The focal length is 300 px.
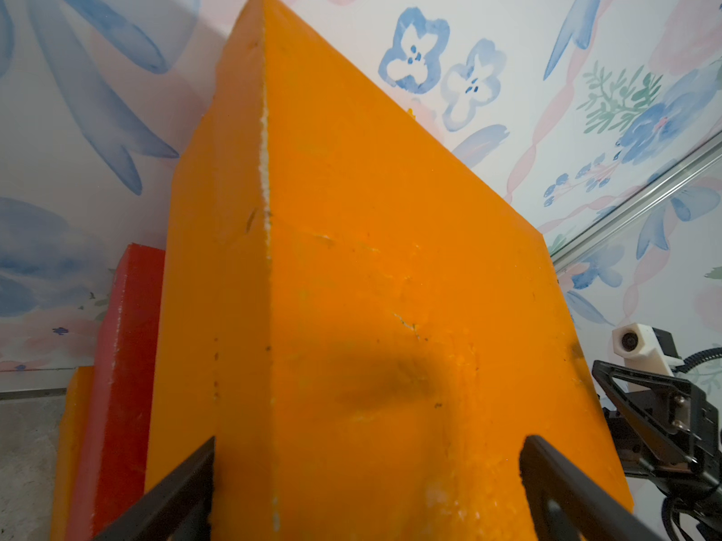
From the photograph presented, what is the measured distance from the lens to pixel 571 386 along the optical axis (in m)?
0.24

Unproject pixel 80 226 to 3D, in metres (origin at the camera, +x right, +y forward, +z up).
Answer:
(-0.222, 0.256, 0.033)

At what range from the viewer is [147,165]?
239 mm

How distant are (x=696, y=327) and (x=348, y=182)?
2.358ft

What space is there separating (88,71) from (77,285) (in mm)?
189

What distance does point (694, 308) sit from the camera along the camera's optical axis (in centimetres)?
50.1

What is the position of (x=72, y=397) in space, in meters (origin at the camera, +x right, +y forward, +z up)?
(-0.237, 0.263, -0.099)

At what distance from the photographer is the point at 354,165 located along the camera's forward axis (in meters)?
0.12

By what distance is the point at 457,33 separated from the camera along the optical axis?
0.802 ft

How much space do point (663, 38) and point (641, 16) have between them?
60 millimetres

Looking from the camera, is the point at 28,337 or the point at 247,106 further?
the point at 28,337

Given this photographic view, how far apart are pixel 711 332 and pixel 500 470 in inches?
25.31

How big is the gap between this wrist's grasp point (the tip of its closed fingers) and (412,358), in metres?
0.03

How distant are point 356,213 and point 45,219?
0.27m

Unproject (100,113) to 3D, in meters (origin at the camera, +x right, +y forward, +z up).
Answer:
(-0.166, 0.207, 0.095)

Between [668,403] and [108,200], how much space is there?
0.48 metres

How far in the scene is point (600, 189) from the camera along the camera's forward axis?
0.51 meters

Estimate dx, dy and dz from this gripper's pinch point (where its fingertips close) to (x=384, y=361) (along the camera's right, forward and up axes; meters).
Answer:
(0.002, 0.008, 0.023)

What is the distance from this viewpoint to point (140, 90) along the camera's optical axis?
0.674 ft

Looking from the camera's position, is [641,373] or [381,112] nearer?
[381,112]

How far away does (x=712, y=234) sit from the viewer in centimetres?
49.8

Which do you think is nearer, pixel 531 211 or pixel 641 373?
pixel 641 373

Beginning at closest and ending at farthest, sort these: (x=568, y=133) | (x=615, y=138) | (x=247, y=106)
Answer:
(x=247, y=106), (x=568, y=133), (x=615, y=138)

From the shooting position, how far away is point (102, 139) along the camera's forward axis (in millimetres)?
218

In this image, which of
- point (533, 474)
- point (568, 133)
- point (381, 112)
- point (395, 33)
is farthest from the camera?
point (568, 133)

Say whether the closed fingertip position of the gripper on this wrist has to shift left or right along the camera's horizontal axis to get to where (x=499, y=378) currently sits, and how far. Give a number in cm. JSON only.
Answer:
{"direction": "right", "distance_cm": 6.9}

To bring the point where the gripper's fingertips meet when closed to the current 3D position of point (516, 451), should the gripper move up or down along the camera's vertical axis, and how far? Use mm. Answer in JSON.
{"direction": "down", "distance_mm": 34}
